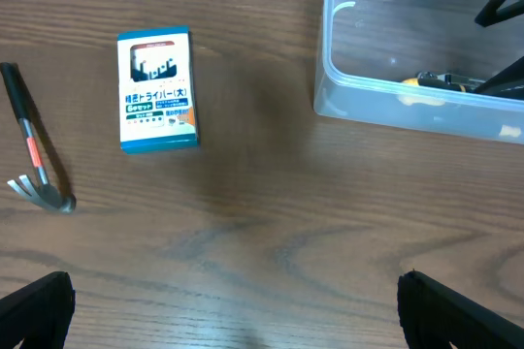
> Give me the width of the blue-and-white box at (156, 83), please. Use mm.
76 mm
